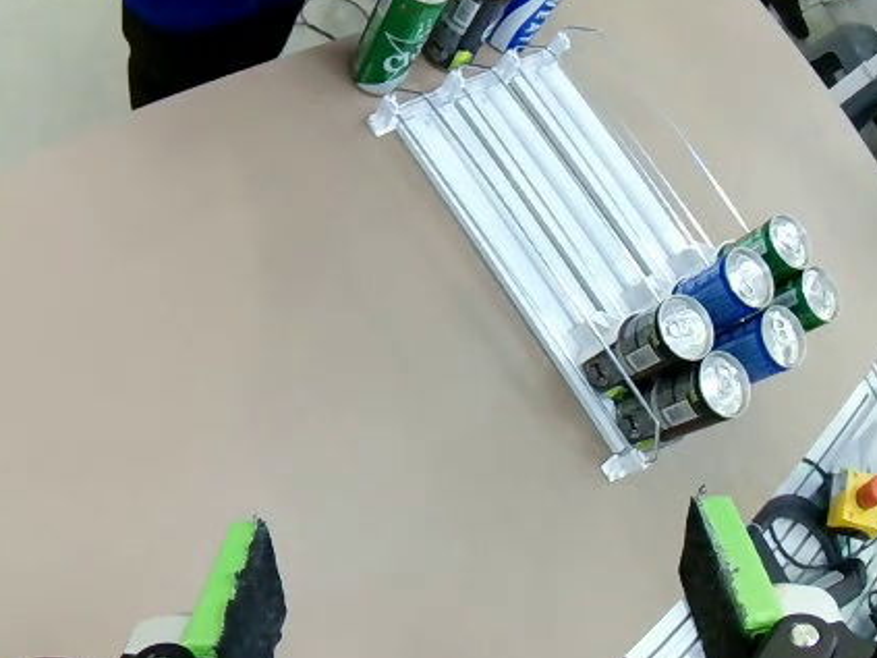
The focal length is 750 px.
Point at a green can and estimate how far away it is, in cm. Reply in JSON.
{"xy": [409, 7], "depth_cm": 56.1}
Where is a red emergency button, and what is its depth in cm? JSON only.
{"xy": [873, 492], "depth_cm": 79.8}
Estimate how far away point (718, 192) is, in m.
0.788
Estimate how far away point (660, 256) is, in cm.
71.6
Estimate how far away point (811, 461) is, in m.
0.907
